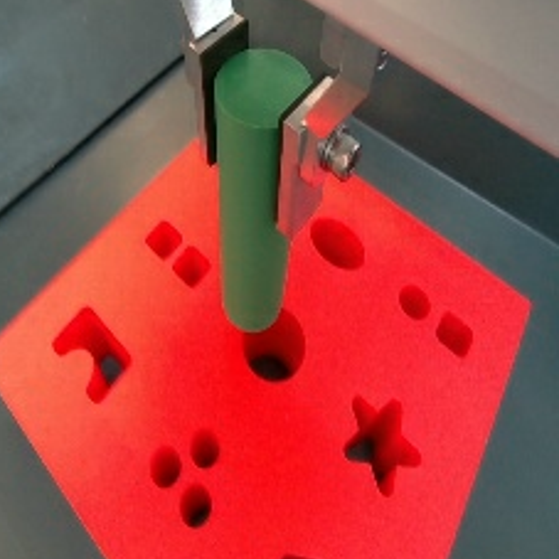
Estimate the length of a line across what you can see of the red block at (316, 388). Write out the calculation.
Real span ≈ 26.4 cm
Edge pixels: (6, 330), (490, 421)
Apparent span = √((490 − 6)² + (421 − 330)²) = 492 px
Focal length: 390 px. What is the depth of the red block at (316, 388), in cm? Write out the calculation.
Depth = focal length × real span ÷ apparent span = 390 × 26.4 ÷ 492 = 20.9 cm
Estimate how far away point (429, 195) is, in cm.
33.2
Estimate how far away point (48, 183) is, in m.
0.329
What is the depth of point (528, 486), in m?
0.230
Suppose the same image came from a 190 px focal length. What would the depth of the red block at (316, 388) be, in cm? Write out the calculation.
Depth = focal length × real span ÷ apparent span = 190 × 26.4 ÷ 492 = 10.2 cm
